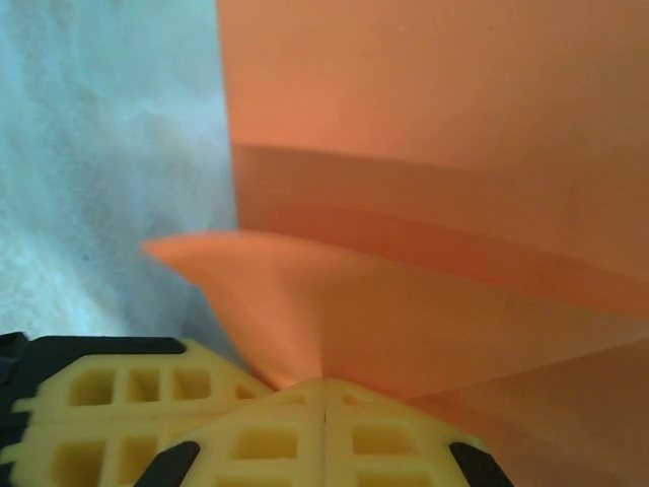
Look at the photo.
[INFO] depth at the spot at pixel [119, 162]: 131 mm
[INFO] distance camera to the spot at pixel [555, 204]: 61 mm
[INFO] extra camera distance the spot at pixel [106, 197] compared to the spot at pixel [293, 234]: 48 mm
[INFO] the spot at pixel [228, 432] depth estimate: 66 mm
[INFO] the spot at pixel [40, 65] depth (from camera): 143 mm
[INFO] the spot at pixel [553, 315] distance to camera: 63 mm
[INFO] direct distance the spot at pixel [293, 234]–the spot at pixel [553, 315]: 56 mm
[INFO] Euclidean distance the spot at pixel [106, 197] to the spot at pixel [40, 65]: 53 mm
